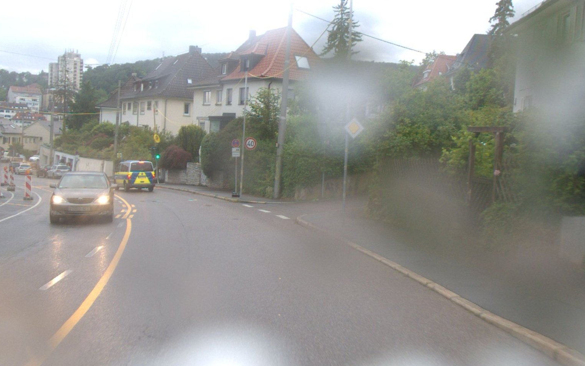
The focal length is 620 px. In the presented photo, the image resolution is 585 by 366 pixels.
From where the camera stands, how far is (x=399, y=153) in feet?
65.8

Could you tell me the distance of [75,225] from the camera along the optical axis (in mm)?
17922

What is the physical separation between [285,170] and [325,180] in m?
2.71

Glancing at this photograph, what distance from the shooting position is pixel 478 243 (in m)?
13.2

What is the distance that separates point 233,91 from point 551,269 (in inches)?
1779

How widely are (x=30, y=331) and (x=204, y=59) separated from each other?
6994 centimetres

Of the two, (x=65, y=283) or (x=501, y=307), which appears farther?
(x=65, y=283)

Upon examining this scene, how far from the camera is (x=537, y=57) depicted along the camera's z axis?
88.8 ft

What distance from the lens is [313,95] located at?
43.4 metres

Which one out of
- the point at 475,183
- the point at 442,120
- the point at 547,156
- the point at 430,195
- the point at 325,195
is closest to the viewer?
the point at 547,156

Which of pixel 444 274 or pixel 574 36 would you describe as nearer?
pixel 444 274

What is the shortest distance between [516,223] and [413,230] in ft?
14.1

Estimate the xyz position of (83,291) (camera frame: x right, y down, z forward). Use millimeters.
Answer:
(-2706, 1335, 7967)

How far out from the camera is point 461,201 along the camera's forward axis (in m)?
14.5

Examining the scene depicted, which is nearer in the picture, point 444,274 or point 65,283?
point 65,283

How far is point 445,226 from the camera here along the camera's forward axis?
15.4 meters

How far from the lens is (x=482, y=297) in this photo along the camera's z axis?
302 inches

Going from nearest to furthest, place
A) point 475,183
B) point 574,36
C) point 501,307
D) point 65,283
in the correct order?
point 501,307 < point 65,283 < point 475,183 < point 574,36

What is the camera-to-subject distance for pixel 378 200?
20119 mm

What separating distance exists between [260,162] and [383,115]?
14177 mm

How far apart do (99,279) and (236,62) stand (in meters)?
49.7

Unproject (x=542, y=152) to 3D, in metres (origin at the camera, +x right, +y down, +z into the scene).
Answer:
(4.39, -0.52, 10.91)

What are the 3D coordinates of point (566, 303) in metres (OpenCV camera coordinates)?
(3.24, 1.35, 7.37)
